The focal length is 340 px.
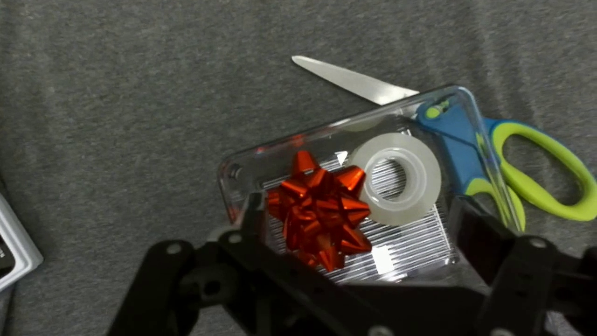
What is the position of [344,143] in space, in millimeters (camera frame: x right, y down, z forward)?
(28, -16, 211)

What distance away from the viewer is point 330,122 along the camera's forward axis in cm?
21.3

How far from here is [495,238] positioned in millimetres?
126

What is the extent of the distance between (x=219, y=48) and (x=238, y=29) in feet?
0.06

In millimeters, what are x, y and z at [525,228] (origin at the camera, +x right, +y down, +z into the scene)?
(145, 37, 218)

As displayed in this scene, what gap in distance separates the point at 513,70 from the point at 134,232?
0.26 metres

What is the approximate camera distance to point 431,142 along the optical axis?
0.21m

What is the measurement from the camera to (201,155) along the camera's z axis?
213 mm

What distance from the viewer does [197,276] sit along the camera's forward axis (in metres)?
0.11

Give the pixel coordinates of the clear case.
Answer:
(343, 122)

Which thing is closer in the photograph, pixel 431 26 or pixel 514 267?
pixel 514 267

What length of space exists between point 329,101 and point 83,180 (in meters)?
0.16

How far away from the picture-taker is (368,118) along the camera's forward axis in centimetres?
21.1

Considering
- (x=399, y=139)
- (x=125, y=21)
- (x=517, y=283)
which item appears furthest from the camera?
(x=125, y=21)

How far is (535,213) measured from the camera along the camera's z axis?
0.22m

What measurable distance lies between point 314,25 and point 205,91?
82 mm

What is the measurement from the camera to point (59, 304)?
20.5 cm

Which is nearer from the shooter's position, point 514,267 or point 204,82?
point 514,267
